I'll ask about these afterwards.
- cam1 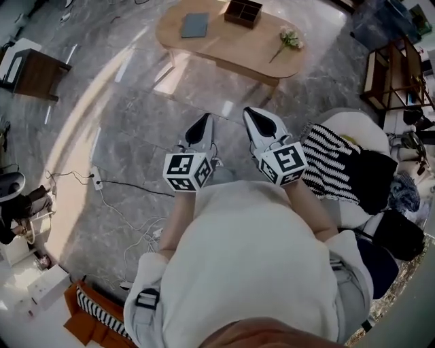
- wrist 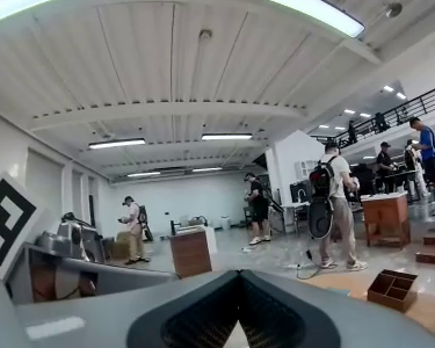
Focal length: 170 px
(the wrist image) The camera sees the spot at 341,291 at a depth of 0.65m.
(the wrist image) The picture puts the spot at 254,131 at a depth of 4.27m.
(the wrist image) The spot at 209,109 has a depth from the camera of 2.92m.
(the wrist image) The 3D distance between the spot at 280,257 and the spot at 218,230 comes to 2.73m.
